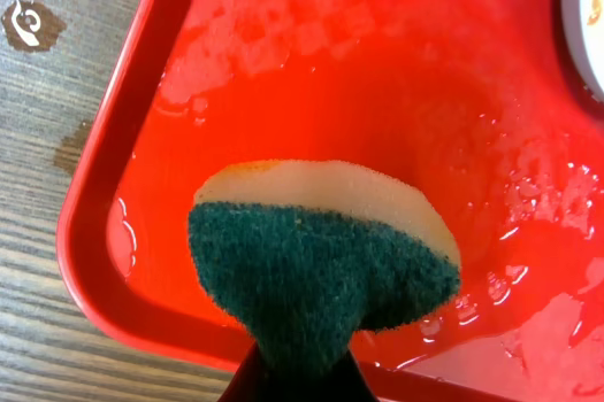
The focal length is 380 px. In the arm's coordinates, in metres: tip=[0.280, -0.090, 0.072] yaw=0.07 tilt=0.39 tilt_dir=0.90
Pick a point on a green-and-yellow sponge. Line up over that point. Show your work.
Green-and-yellow sponge: at (319, 259)
Going straight down, the gripper lands at: (253, 249)
Gap right in the picture ≈ -0.002 m
Gap up in the picture ≈ 0.028 m (measured parallel to the ground, though from here the point appears below the landing spot)
Picture right, in the arm's axes = (cos(yaw), sin(yaw)) = (cos(0.07), sin(0.07)) = (0.998, 0.070)
Picture up, in the arm's axes = (-sin(yaw), cos(yaw)) = (-0.070, 0.998)
Move = gap right × picture right + gap up × picture up = -0.002 × (0.998, 0.070) + 0.028 × (-0.070, 0.998) = (-0.004, 0.028) m
New position = tip + move = (0.280, -0.090) + (-0.004, 0.028) = (0.276, -0.062) m
Distance to move = √((-0.004)² + 0.028²) = 0.028 m
Lined up before moving (within 0.02 m)? 0.028 ≥ 0.02, so no
